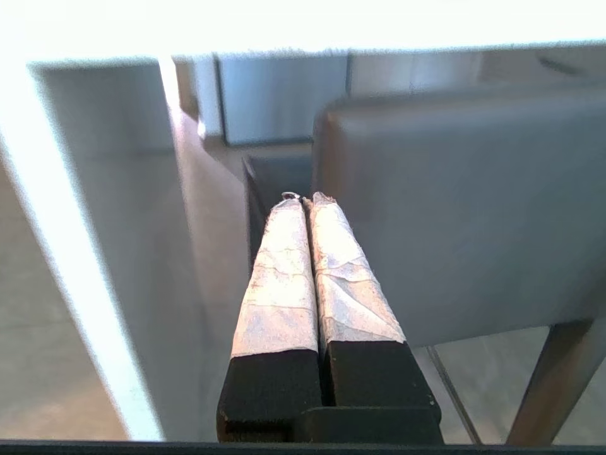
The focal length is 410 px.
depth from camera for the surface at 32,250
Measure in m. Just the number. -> 1.413
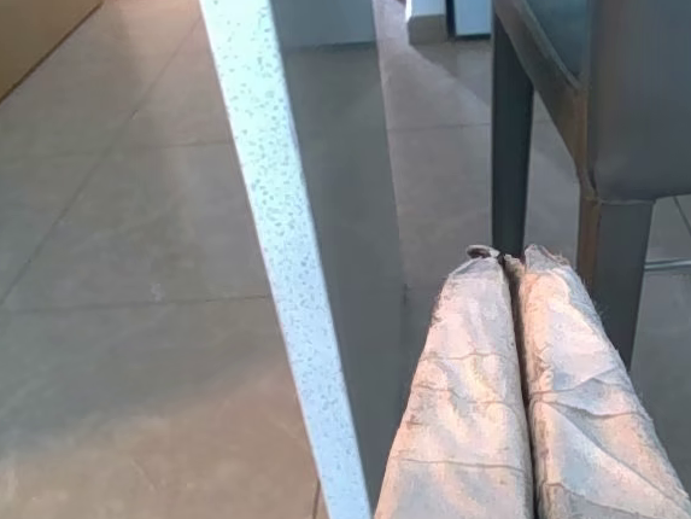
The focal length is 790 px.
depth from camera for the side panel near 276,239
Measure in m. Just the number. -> 0.564
